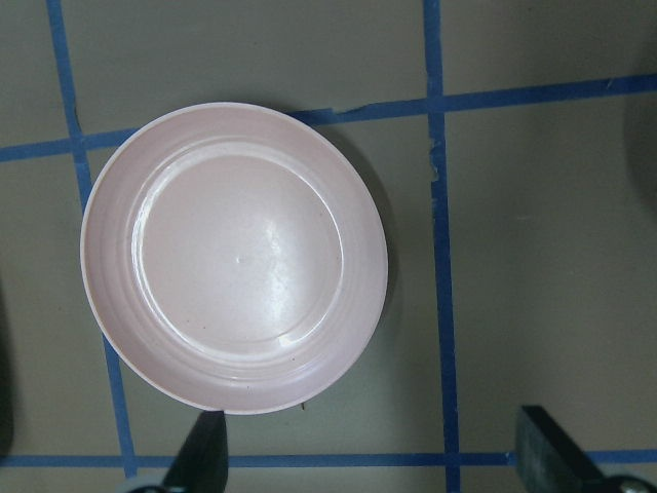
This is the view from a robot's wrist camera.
**Ignore everything else; how wide is the pink plate?
A) 10 centimeters
B) 83 centimeters
C) 20 centimeters
D) 41 centimeters**
C

**Depth estimate for the pink plate, please.
A) 21 centimeters
B) 32 centimeters
C) 50 centimeters**
B

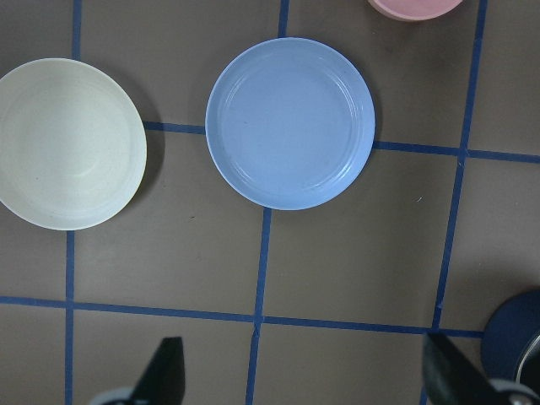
**Ignore everything else; how wide is the blue plate?
A) 20 centimeters
B) 10 centimeters**
A

**Depth estimate for the blue plate, please.
A) 99 centimeters
B) 48 centimeters**
B

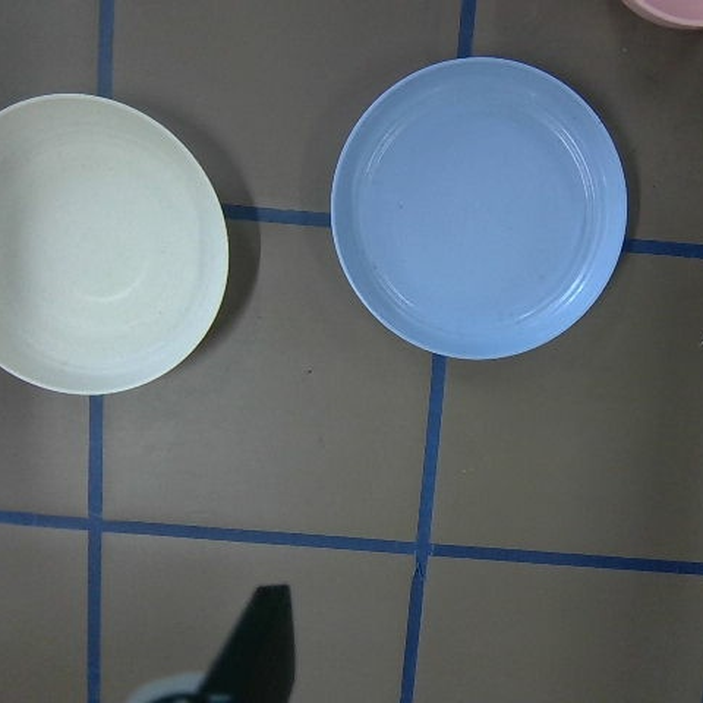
**Depth estimate for the blue plate, please.
A) 23 centimeters
B) 33 centimeters
C) 16 centimeters
D) 48 centimeters**
D

